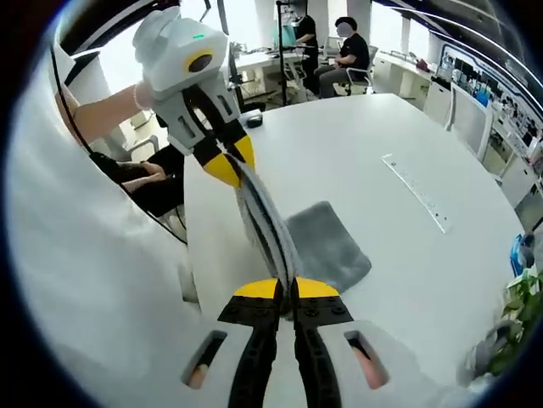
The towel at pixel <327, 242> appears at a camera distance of 0.331 m.
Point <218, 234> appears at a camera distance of 0.378 m.
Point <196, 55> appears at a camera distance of 0.094 m.
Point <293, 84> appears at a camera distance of 2.360 m.
